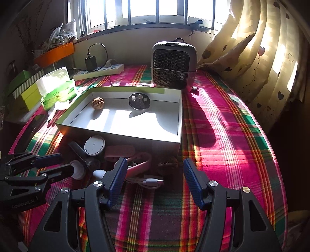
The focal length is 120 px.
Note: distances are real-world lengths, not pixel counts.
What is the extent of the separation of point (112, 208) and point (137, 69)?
0.493m

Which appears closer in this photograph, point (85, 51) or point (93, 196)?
point (93, 196)

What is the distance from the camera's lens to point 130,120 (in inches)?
8.99

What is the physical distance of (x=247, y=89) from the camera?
1.563 ft

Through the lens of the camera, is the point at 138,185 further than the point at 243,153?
No

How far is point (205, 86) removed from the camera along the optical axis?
346 millimetres

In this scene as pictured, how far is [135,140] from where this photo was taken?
15.7 cm

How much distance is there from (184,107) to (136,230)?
0.248 metres

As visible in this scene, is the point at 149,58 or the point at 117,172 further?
the point at 149,58

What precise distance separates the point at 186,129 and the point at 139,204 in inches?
5.80

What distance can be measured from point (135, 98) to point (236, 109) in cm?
26.0

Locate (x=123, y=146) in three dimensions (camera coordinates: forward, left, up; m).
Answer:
(0.160, 0.042, -0.024)

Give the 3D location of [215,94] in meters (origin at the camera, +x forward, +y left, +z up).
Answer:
(0.312, -0.184, 0.107)

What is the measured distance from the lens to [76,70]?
57.6 cm

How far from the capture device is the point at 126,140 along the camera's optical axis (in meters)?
0.160

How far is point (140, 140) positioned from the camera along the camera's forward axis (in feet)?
0.510

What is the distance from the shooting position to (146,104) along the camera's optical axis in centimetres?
24.8
